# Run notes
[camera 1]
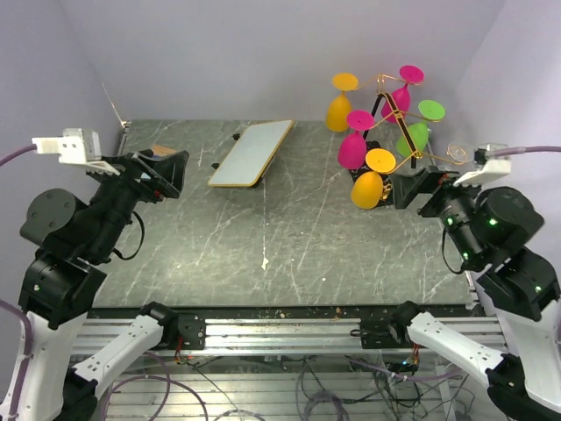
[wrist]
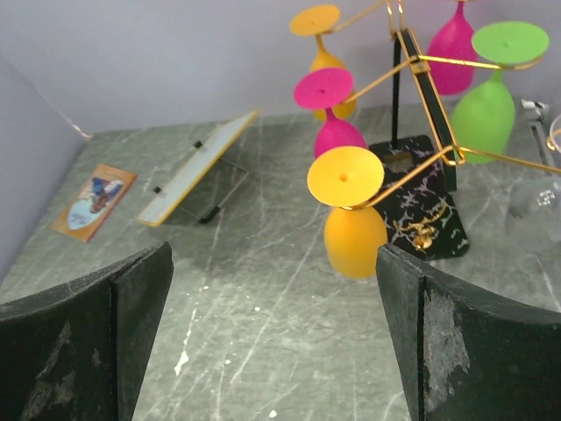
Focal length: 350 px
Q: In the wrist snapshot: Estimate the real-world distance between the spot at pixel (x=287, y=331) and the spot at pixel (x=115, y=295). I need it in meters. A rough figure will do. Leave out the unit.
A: 0.49
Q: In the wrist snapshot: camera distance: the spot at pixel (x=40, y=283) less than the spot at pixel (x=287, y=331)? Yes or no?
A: no
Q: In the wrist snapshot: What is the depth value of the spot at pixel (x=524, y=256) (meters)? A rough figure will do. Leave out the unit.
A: 0.53
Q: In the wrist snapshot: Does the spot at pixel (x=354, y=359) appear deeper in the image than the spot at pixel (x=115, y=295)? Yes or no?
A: yes
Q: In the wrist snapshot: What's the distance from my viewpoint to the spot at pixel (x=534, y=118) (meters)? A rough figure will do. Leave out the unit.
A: 0.68
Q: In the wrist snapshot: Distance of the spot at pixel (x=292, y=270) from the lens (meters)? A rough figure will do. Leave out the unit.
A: 0.61
